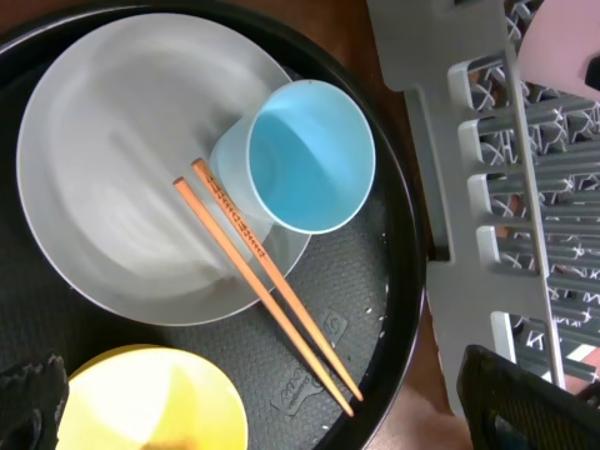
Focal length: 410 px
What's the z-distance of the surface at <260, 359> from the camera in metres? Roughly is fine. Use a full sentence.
By my estimate, the surface at <260, 359> is 0.29 m from the camera.
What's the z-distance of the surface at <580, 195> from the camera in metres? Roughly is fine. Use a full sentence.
By my estimate, the surface at <580, 195> is 0.46 m from the camera.
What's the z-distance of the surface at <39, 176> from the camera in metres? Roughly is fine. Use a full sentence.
By my estimate, the surface at <39, 176> is 0.21 m from the camera.
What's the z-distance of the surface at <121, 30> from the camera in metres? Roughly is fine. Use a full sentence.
By my estimate, the surface at <121, 30> is 0.22 m from the camera.
